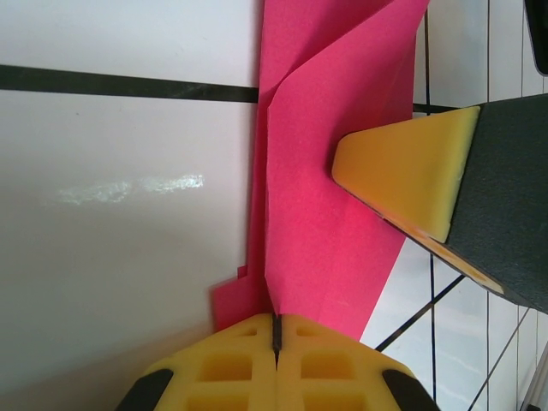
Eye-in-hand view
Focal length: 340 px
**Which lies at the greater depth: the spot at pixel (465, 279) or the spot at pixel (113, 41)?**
spot at pixel (465, 279)

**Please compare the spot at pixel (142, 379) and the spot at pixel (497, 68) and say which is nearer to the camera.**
spot at pixel (142, 379)

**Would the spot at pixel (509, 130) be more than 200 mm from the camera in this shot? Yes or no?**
No

